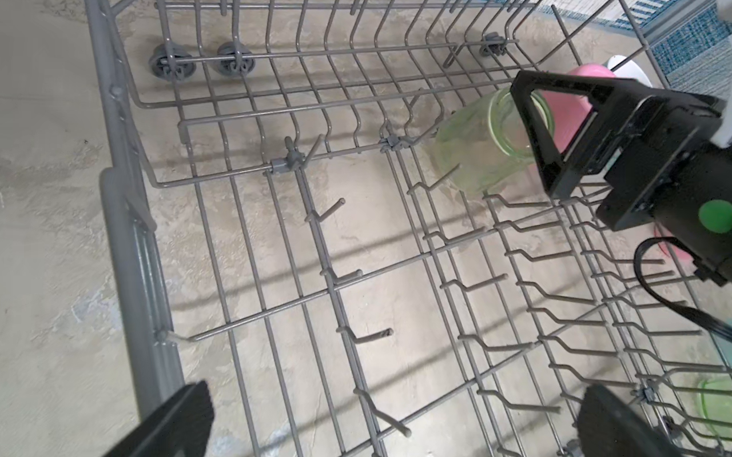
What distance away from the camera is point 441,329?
375 mm

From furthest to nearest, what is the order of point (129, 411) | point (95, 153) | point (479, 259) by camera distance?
point (479, 259) > point (95, 153) > point (129, 411)

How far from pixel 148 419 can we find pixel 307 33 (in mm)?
407

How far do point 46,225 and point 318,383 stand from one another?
0.755 ft

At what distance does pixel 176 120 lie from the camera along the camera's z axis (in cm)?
34.5

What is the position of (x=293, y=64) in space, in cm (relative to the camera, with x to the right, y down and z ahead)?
(-7.5, -16.3, 39.6)

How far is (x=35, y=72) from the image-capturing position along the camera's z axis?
32.2 centimetres

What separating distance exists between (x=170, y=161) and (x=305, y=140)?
116 millimetres

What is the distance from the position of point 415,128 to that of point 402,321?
19.4 cm

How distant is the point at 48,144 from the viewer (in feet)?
1.026

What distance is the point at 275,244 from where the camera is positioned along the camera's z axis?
0.343 m

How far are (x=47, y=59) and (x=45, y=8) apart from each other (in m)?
0.050

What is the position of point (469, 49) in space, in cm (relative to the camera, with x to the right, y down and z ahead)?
(14.1, -22.9, 49.3)

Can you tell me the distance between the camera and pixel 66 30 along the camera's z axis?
1.109ft

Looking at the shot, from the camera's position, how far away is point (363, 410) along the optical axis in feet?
1.061

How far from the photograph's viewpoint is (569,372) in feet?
1.349

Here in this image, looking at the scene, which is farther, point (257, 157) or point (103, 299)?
point (257, 157)

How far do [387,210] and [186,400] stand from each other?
0.309 metres

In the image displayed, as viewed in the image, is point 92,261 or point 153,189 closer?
point 92,261

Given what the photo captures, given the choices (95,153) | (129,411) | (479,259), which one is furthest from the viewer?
(479,259)

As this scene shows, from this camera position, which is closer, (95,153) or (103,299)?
(103,299)

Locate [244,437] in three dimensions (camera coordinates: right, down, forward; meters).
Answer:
(-0.088, 0.141, 0.306)

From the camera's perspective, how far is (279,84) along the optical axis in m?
0.378
